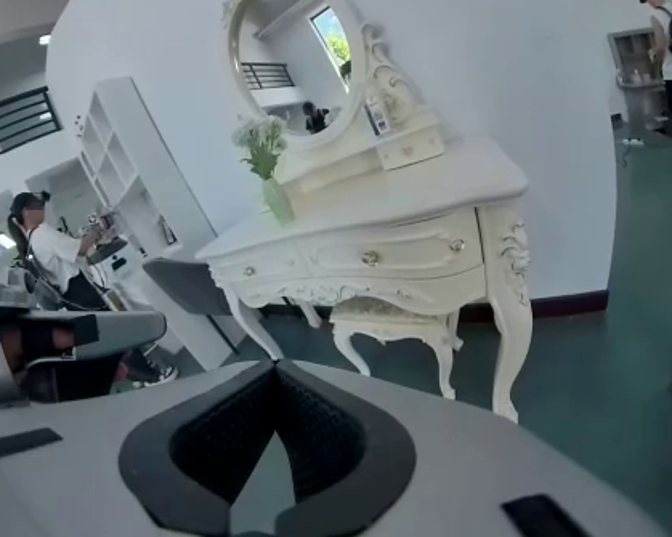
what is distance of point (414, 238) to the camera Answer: 43.9 centimetres, roughly.
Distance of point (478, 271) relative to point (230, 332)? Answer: Close to 144.7 centimetres.
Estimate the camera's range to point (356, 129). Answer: Depth: 71.5 centimetres.
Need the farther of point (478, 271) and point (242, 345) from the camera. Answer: Point (242, 345).
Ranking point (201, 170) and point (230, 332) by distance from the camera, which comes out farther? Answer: Farther: point (230, 332)
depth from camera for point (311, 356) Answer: It's roughly 124.8 centimetres from the lens.
